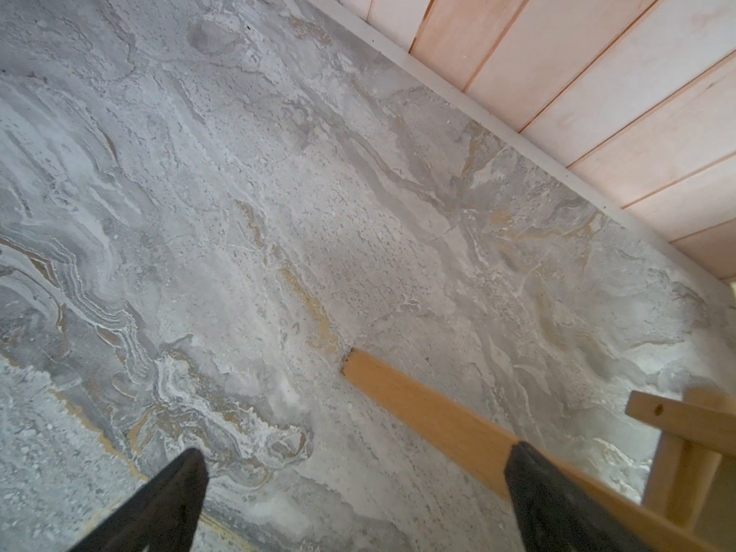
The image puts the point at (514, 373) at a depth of 24.0 cm.
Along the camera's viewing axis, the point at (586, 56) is 25.2 cm out.
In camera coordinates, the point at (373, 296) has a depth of 22.3 cm.
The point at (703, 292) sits 31.9 cm from the camera.
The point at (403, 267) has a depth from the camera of 23.5 cm.
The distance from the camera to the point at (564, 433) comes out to 24.0 cm.
